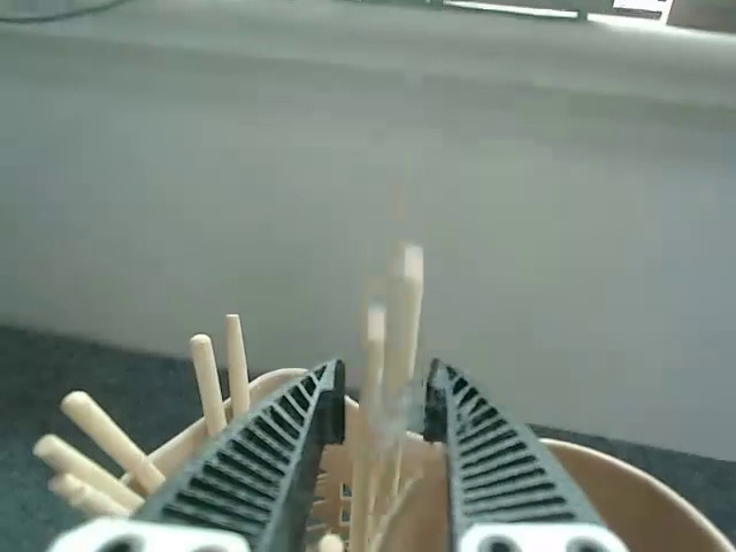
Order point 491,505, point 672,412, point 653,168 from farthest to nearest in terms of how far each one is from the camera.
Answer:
point 672,412, point 653,168, point 491,505

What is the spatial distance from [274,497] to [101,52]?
0.336m

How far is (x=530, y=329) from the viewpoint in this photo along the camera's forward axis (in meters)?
0.364

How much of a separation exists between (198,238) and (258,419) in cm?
30.6

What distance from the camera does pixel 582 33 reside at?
0.815 ft

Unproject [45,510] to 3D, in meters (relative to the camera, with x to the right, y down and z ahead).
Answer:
(-0.191, 0.133, 0.294)

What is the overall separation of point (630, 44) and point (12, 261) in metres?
0.475

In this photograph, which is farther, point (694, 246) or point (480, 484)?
point (694, 246)

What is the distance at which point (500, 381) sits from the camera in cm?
39.3

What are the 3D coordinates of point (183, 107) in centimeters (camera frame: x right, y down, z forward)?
(-12.6, -10.8, 33.3)

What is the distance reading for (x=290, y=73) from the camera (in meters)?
0.308

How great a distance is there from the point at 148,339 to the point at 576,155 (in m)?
0.352

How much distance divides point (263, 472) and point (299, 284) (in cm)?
30.0

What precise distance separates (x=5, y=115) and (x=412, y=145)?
28.9 cm

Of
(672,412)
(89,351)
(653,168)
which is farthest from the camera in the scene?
(89,351)

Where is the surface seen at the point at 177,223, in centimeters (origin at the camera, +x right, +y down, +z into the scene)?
(-14.9, -3.9, 38.1)

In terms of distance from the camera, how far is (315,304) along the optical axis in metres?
0.392

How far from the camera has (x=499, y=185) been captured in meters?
0.316

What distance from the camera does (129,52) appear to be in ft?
1.056

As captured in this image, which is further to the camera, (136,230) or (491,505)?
(136,230)

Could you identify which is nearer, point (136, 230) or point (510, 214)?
point (510, 214)

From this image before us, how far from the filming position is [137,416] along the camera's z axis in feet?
1.173

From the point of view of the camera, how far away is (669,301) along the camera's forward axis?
33.2 cm
